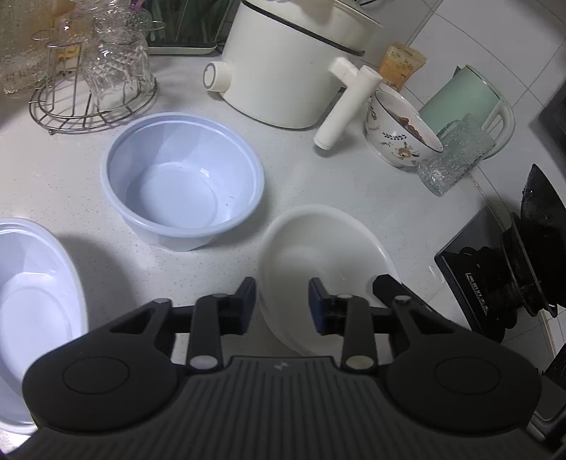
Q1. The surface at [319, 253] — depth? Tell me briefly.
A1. The surface at [319, 253] has a depth from the camera of 0.22 meters.

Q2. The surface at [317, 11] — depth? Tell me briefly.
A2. The surface at [317, 11] has a depth from the camera of 0.19 meters.

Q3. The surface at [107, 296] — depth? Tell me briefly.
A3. The surface at [107, 296] has a depth from the camera of 0.14 meters.

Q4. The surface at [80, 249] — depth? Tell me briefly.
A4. The surface at [80, 249] has a depth from the camera of 0.15 meters.

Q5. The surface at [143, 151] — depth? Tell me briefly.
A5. The surface at [143, 151] has a depth from the camera of 0.19 meters.

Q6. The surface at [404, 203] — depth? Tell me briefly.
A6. The surface at [404, 203] has a depth from the camera of 0.35 meters.

